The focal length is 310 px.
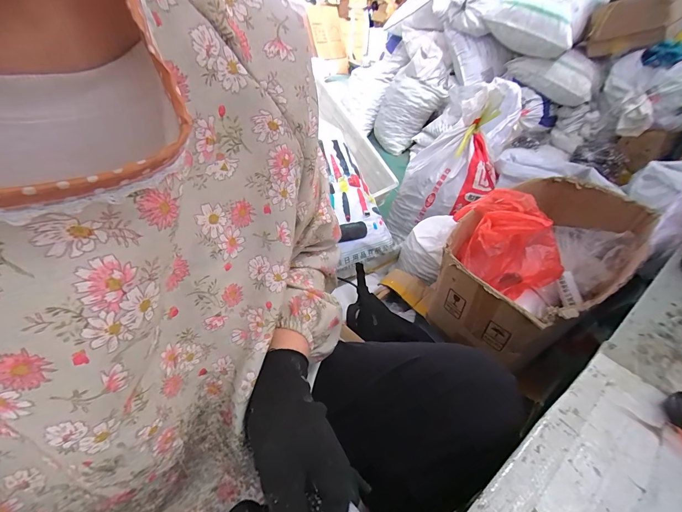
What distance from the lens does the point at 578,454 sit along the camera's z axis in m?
0.247

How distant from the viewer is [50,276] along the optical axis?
0.109 metres

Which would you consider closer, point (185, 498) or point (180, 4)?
point (180, 4)

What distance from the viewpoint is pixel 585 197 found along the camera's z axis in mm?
770

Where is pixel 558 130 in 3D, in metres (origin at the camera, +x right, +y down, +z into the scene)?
(1.459, -0.840, 2.070)

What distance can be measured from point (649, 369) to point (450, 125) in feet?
7.626

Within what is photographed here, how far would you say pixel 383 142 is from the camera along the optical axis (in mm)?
2626

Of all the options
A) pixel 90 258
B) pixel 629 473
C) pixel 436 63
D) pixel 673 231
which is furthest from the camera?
pixel 436 63

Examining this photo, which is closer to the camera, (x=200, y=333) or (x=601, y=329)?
(x=200, y=333)

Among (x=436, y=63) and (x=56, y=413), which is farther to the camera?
(x=436, y=63)

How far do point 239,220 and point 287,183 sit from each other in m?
0.041

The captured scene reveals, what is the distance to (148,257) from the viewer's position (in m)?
0.127

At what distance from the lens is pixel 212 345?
0.227 metres

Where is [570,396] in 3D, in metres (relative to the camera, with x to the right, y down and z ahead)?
(0.214, 0.131, 0.288)

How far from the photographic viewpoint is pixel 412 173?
1.164 meters

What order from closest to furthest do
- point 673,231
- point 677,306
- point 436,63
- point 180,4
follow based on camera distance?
point 180,4
point 677,306
point 673,231
point 436,63

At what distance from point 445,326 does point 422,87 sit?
2338mm

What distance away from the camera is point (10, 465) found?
0.167 meters

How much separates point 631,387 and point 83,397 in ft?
1.402

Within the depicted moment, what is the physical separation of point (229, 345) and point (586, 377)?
1.112ft

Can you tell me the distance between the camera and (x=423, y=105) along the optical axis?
246.8 cm

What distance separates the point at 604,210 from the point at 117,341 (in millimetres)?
940

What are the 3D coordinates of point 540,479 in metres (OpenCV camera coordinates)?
(0.151, 0.169, 0.234)
